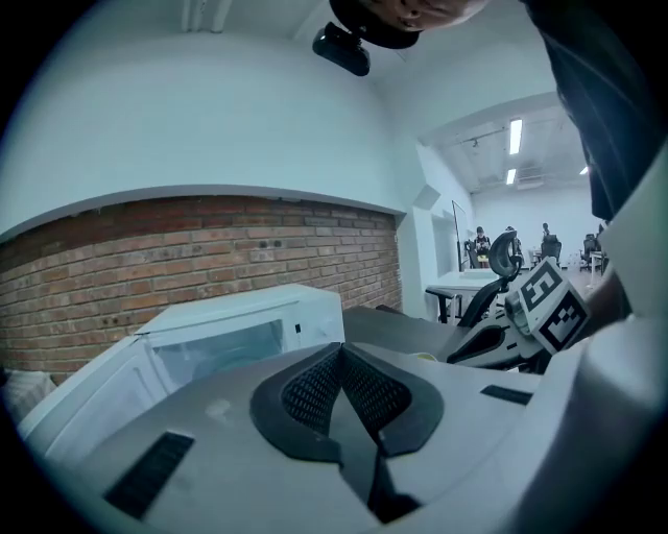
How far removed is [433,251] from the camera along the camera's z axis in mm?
1415

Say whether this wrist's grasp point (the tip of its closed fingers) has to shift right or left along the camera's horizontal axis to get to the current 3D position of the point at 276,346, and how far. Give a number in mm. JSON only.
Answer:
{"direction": "left", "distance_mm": 203}

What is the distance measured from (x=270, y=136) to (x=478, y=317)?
3.950 feet

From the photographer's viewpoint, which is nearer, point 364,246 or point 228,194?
point 228,194

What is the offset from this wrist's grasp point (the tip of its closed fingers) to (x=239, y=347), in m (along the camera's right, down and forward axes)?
(-0.356, 0.238, 0.369)

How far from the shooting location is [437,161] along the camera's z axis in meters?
2.059

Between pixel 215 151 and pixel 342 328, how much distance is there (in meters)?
0.770

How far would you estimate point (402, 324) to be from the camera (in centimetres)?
66.6

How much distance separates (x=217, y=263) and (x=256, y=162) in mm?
450

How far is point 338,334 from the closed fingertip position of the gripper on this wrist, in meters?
0.286

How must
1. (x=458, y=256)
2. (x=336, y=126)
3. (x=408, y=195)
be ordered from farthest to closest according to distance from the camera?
(x=458, y=256) > (x=408, y=195) > (x=336, y=126)

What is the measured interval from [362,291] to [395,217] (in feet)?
2.478

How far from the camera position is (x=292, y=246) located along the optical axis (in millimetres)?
782

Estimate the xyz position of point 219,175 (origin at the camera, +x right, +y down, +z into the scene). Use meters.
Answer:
(-0.433, -0.340, 0.457)

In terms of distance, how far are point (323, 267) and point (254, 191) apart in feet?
1.707

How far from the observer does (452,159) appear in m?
2.478

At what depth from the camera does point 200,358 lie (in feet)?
1.267

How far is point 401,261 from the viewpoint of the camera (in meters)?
1.354

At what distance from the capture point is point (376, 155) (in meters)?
1.028

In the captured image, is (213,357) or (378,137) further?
(378,137)

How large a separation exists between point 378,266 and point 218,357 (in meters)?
1.102

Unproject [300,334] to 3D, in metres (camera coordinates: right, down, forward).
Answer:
(-0.085, 0.157, 0.346)

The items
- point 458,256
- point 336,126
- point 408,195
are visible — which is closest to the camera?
point 336,126

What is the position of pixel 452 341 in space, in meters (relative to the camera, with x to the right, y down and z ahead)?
(0.420, 0.270, 0.464)

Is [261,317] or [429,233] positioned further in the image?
[429,233]

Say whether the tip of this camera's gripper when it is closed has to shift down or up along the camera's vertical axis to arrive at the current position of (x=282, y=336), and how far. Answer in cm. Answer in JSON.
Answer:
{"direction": "down", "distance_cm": 11.5}

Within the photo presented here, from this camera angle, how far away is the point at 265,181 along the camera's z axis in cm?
56.8
